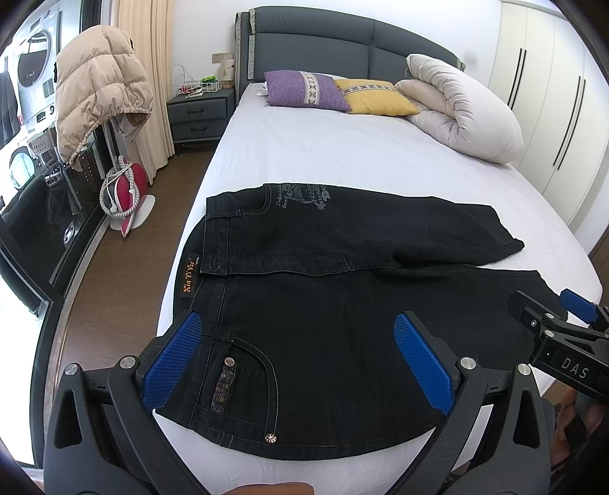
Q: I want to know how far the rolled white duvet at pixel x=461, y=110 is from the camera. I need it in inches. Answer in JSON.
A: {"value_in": 28.7}
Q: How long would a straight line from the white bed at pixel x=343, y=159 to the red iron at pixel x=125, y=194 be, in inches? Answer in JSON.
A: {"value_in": 40.5}
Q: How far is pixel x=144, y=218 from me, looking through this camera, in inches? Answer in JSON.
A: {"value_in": 44.6}
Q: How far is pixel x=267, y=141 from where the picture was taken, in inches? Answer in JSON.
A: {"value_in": 25.8}
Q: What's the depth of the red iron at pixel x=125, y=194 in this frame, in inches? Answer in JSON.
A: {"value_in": 36.6}
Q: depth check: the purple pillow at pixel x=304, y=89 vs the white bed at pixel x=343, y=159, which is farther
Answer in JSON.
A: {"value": "purple pillow"}
